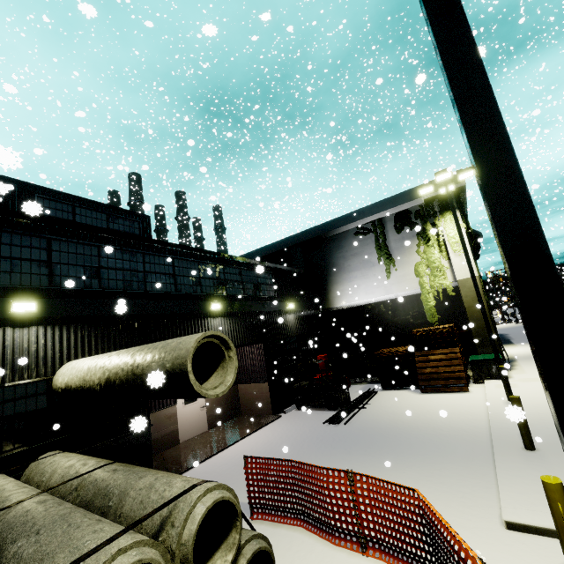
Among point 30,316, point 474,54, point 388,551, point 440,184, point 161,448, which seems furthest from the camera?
point 440,184

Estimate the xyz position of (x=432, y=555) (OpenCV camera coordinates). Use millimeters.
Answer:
(2028, 3694, 3807)

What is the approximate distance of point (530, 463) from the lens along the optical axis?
6.00m

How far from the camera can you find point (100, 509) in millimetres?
4148

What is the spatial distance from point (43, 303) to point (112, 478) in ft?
16.7

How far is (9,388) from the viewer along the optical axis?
650cm

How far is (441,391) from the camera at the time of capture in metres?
12.6

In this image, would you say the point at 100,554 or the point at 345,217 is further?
the point at 345,217

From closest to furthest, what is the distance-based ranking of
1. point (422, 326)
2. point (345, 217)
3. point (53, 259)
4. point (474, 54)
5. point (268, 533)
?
point (474, 54), point (268, 533), point (53, 259), point (345, 217), point (422, 326)

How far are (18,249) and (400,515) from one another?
32.8 ft

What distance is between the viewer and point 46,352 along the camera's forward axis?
7.09 meters

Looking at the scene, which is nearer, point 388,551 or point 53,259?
point 388,551

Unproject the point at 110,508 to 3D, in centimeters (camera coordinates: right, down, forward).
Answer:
(-245, 324, 403)

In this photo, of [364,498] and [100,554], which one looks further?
[364,498]

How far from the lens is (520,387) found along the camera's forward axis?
36.8 feet

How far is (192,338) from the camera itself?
4.56 meters

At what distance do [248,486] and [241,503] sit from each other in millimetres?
1049

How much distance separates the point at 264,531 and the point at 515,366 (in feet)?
51.8

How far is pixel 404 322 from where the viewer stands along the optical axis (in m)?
20.8

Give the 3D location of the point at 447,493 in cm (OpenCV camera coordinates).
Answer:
(333, 427, 569)

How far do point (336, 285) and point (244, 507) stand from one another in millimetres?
14951

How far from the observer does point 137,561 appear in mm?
2717

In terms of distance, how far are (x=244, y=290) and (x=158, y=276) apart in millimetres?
4662
